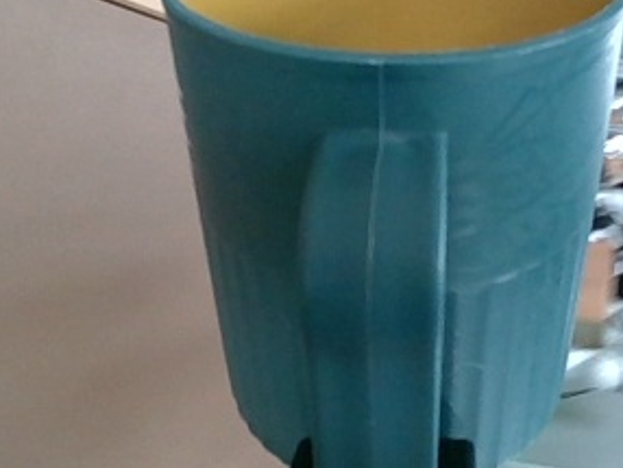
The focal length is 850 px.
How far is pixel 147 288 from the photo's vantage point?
716 millimetres

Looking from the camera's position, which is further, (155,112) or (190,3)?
(155,112)

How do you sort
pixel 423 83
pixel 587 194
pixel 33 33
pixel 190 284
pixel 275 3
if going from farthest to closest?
pixel 190 284, pixel 33 33, pixel 275 3, pixel 587 194, pixel 423 83

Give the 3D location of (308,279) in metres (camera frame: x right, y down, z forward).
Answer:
(0.000, 0.005, 0.101)

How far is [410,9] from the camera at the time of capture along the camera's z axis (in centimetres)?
16.9

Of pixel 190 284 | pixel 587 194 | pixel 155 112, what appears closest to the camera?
pixel 587 194

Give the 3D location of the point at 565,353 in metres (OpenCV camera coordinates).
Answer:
(0.047, 0.022, 0.155)

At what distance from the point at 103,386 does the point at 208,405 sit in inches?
7.33

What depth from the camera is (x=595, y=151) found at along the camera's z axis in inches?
4.95

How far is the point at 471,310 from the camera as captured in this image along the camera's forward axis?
12.5cm

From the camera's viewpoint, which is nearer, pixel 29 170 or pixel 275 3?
pixel 275 3

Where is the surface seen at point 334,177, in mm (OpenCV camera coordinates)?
(3, -7, 106)

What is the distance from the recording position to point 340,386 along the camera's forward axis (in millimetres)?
108

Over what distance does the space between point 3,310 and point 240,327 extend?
1.493 feet

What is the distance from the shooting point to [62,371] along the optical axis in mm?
630

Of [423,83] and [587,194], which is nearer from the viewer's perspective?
[423,83]

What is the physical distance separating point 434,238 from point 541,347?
0.171 ft

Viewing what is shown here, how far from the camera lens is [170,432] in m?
0.793

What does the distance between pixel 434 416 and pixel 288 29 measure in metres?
0.084

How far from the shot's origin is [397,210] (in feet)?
0.331

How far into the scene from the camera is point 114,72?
2.066 ft

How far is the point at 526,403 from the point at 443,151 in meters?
0.062

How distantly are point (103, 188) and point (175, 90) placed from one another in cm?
11.7
